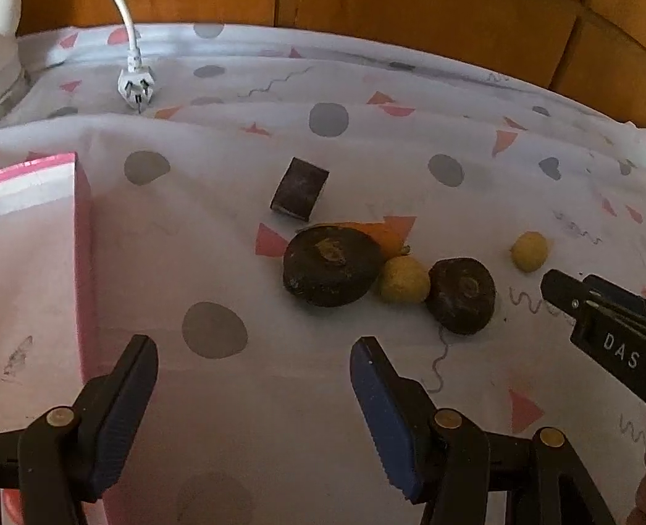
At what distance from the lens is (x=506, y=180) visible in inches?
11.61

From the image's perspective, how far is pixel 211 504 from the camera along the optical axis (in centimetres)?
12.0

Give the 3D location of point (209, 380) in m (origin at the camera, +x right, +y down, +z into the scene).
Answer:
(-0.046, 0.051, 0.151)

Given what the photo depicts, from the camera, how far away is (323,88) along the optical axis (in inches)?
12.43

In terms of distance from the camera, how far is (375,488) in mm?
138

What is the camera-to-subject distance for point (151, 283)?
0.171 m

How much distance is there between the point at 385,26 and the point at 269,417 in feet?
1.325

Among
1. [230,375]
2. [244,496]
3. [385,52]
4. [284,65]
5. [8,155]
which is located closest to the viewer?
[244,496]

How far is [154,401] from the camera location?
13.9cm

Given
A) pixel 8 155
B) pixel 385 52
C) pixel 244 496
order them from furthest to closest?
1. pixel 385 52
2. pixel 8 155
3. pixel 244 496

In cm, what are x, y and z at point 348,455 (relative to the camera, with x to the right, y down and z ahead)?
(1.4, 8.0, 14.4)

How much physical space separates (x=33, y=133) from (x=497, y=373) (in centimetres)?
34.5

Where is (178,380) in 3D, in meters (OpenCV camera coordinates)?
(-0.059, 0.051, 0.147)

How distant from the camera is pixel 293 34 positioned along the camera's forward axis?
342 millimetres

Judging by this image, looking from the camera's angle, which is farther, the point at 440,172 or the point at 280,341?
the point at 440,172

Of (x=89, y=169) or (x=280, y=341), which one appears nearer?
(x=280, y=341)

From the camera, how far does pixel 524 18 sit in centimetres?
35.2

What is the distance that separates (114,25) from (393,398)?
1.354 ft

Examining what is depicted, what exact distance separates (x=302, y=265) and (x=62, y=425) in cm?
12.6

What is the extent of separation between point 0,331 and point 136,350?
109 millimetres

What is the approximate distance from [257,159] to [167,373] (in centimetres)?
14.7

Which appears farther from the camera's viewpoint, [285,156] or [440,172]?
[440,172]

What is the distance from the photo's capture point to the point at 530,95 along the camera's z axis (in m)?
0.410
